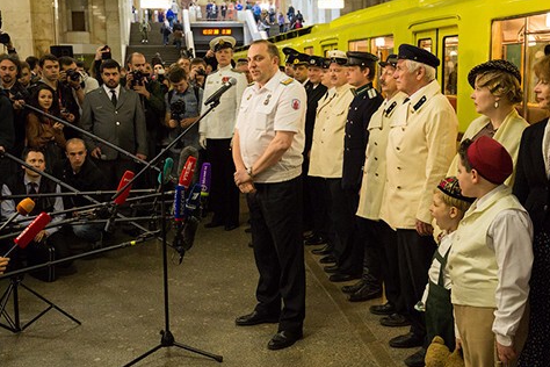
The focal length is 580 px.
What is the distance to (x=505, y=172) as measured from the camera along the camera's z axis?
240cm

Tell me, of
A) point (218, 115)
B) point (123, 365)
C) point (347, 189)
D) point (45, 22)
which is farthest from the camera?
point (45, 22)

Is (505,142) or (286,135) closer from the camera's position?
(505,142)

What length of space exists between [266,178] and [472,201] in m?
1.46

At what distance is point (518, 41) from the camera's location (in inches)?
164

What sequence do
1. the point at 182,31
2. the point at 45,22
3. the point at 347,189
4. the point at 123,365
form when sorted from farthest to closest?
the point at 182,31 > the point at 45,22 > the point at 347,189 > the point at 123,365

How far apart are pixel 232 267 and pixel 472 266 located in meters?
3.19

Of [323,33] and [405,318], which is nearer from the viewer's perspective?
[405,318]

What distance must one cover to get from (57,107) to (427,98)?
4.15 m

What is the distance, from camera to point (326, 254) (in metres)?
5.73

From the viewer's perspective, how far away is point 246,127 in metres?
3.97

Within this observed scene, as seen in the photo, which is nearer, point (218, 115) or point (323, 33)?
point (218, 115)

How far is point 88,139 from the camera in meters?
6.22

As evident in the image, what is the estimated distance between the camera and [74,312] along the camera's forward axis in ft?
14.8

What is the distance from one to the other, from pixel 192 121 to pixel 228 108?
1.95ft

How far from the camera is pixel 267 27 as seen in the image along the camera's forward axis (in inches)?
1331

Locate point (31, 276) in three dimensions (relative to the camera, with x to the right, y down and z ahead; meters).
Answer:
(-2.18, 0.83, 5.35)

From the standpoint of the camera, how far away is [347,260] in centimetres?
512

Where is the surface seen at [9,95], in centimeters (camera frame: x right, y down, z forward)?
(-256, -85, 568)

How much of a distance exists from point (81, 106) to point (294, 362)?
4.14 meters

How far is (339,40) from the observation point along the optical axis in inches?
336

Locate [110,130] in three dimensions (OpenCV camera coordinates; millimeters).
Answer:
(-1715, -555, 6120)

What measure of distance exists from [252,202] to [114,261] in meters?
2.33
